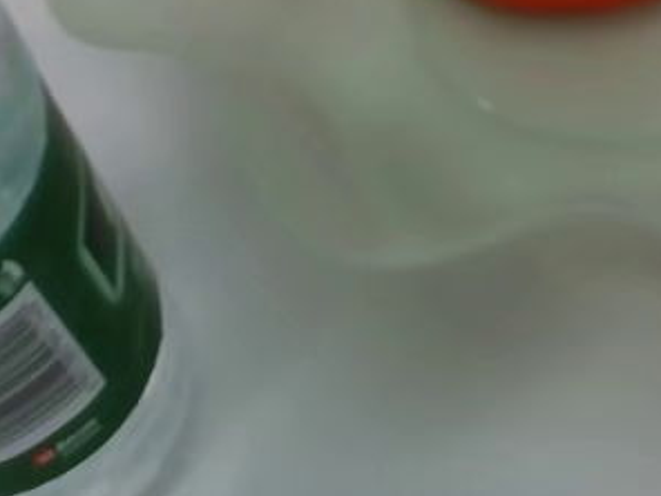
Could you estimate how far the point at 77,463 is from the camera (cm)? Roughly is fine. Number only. 21
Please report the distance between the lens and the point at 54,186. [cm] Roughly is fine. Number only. 18
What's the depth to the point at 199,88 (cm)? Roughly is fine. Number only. 30
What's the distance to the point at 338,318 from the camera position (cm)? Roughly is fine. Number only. 26
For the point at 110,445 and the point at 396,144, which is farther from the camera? point at 396,144
